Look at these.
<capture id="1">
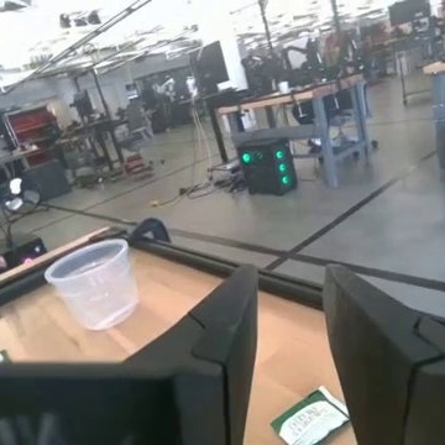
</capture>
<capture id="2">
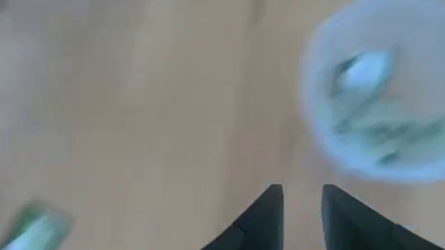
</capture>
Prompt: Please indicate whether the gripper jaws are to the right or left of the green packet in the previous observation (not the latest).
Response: left

